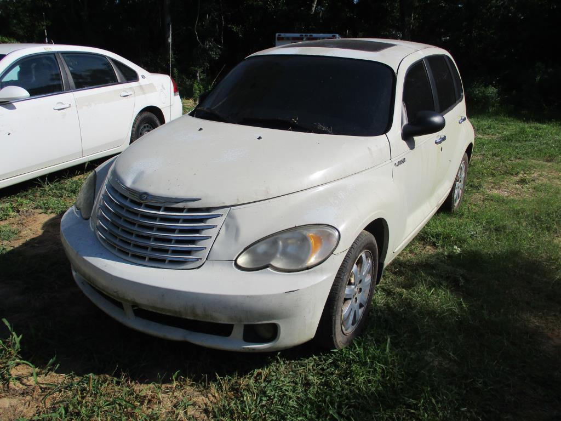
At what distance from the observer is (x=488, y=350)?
2.97 m

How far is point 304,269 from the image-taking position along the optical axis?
2396 millimetres

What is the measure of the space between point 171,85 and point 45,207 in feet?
9.31

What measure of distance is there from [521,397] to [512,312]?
89 cm

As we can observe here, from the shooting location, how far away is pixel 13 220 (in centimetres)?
459

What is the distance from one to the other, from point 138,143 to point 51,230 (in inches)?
66.8

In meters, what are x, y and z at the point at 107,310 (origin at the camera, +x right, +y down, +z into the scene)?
(-0.95, 0.55, 2.69)

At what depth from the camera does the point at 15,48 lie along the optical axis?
16.6 feet

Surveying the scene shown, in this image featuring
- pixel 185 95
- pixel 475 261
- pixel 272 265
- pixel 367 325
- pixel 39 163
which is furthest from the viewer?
pixel 185 95

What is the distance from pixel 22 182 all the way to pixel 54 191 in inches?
14.8

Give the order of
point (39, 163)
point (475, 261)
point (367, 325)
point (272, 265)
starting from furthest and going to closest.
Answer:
point (39, 163) > point (475, 261) > point (367, 325) > point (272, 265)

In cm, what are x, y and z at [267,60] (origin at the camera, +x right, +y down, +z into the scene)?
(-11, -121, 396)

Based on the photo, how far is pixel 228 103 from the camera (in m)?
3.71

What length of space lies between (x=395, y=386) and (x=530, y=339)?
43.7 inches

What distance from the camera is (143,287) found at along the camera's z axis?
2371 millimetres

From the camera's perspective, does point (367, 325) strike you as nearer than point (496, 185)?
Yes

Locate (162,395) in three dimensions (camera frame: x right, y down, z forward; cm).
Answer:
(-61, 95, 253)

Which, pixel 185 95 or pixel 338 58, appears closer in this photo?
pixel 338 58

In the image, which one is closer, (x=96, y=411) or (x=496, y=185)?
(x=96, y=411)

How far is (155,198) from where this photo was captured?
2543 mm

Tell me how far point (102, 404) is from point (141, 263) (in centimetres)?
71

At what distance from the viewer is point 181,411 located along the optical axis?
7.96 feet

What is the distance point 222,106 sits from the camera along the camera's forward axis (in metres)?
3.73
